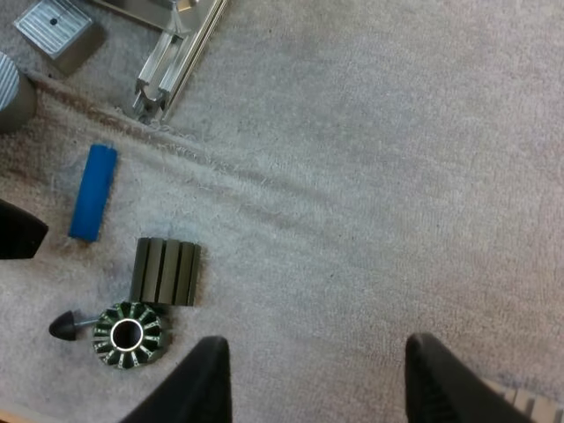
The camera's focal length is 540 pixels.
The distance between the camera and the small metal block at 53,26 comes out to 14 inches.
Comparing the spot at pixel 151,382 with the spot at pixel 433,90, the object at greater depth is the spot at pixel 433,90.
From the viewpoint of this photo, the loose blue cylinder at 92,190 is 14 inches away.
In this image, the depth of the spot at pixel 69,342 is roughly 14 inches.
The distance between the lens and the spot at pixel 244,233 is 15 inches.
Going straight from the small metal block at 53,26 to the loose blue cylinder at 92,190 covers 5 inches.
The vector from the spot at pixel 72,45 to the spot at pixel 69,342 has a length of 8 inches.
